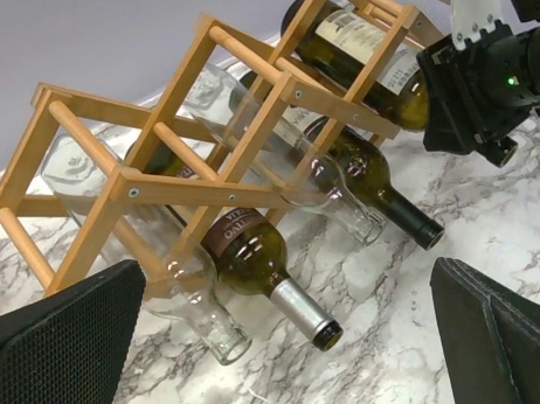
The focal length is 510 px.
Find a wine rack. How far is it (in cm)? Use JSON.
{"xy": [67, 106], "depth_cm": 40.1}
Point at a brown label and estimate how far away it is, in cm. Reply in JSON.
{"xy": [242, 217], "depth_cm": 46.9}
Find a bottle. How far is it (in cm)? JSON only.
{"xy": [341, 39], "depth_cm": 53.4}
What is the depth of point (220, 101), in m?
0.542
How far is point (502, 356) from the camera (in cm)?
9.9
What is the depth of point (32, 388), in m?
0.088
